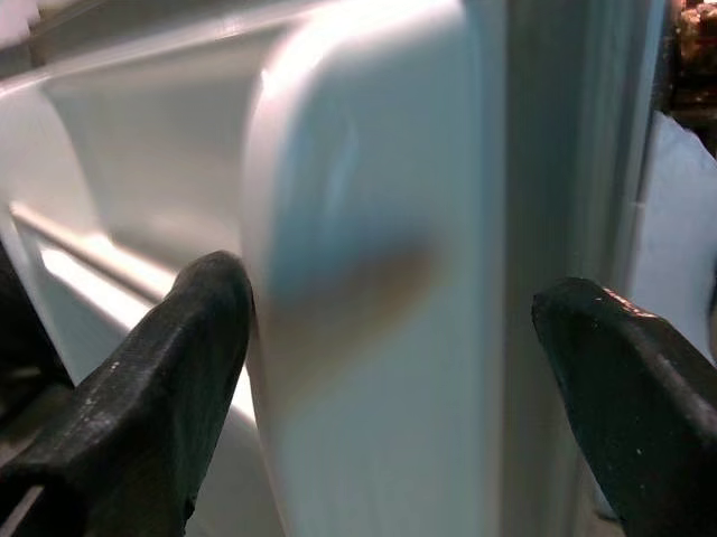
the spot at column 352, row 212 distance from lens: 3.9 inches
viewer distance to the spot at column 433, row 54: 4.3 inches
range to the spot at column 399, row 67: 4.1 inches
